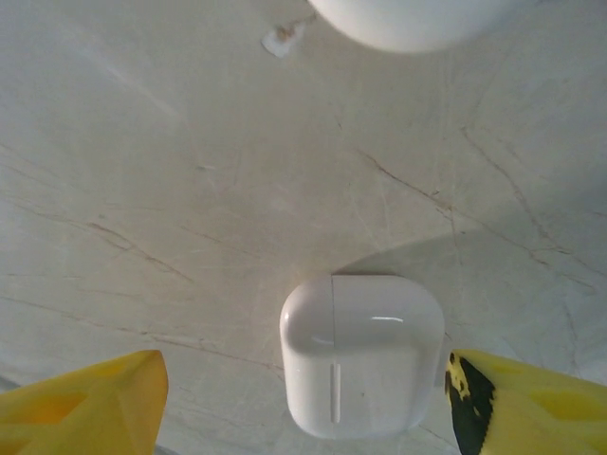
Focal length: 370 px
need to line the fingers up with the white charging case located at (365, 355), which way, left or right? Right, as far as I can tell.
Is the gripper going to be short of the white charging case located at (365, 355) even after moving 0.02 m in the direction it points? no
